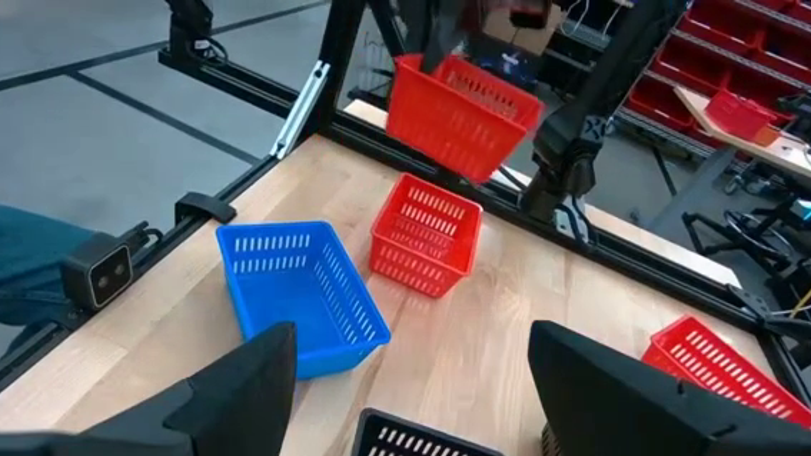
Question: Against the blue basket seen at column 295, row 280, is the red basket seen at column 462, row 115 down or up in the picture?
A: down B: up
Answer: B

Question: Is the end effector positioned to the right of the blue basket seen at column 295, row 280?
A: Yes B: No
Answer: A

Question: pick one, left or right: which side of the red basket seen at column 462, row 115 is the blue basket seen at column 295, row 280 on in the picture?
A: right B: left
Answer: B

